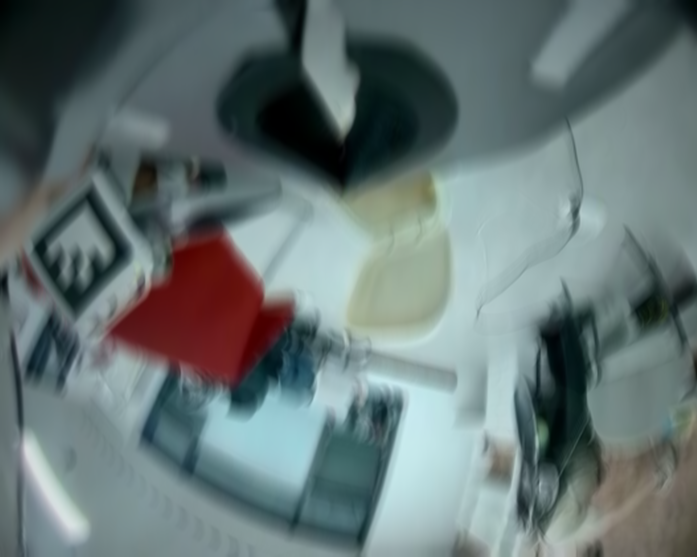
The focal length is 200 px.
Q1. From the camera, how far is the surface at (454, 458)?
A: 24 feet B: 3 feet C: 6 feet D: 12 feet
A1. C: 6 feet

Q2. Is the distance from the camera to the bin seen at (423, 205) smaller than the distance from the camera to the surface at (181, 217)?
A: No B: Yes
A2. A: No

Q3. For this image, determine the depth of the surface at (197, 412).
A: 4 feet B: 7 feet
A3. B: 7 feet

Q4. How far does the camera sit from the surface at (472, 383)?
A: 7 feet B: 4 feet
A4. A: 7 feet

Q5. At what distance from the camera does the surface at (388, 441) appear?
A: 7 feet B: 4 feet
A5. A: 7 feet

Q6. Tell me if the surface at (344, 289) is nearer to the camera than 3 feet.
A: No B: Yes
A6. A: No

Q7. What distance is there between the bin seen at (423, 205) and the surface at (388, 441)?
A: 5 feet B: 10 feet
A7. B: 10 feet

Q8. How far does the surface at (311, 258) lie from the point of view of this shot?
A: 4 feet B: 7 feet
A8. A: 4 feet

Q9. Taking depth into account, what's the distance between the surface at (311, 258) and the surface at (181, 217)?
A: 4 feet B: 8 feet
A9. A: 4 feet

